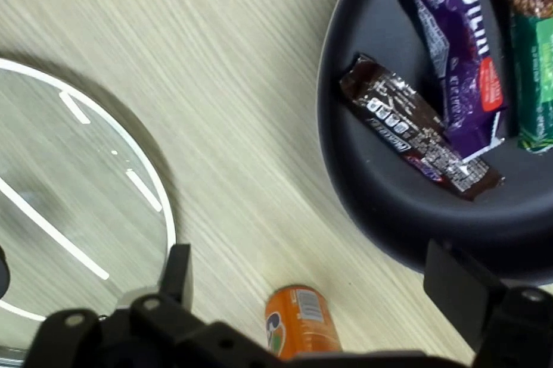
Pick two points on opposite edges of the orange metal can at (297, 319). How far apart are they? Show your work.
Physical span ≈ 5.3 cm
Opposite edges: (265, 325), (330, 315)
Span in the image = sqrt((330 - 265)^2 + (325 - 315)^2) = 66 px
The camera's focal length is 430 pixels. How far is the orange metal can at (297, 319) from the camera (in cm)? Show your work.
Distance from the camera = focal length * physical span / span in the image = 430 * 5.3 / 66 = 34.5 cm
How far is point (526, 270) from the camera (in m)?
0.32
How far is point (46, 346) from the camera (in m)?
0.10
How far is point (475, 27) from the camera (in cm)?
25.8
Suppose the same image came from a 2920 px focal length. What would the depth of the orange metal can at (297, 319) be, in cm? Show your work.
Distance from the camera = focal length * physical span / span in the image = 2920 * 5.3 / 66 = 234.5 cm
